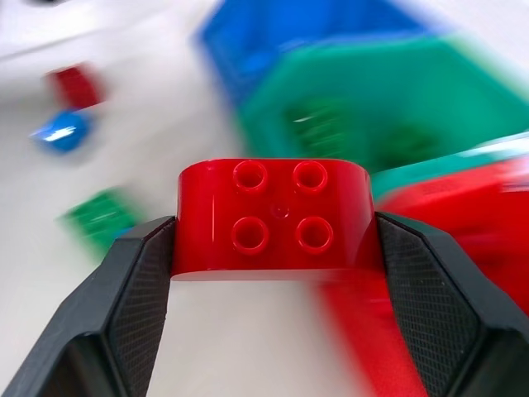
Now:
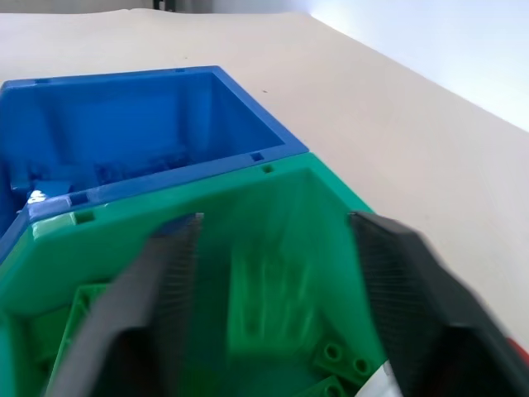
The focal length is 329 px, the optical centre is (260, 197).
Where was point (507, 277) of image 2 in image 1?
out of view
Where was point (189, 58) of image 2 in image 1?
out of view
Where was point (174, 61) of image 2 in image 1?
out of view
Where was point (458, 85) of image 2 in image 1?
out of view
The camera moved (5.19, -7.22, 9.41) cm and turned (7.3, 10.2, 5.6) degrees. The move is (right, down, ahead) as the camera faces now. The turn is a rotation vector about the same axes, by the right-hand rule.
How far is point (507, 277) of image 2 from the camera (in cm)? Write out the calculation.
In image 1: out of view, so can't triangulate
Depth by eye ≈ 24.1 cm
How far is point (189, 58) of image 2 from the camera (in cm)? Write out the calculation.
In image 1: out of view, so can't triangulate
Depth by eye ≈ 47.8 cm
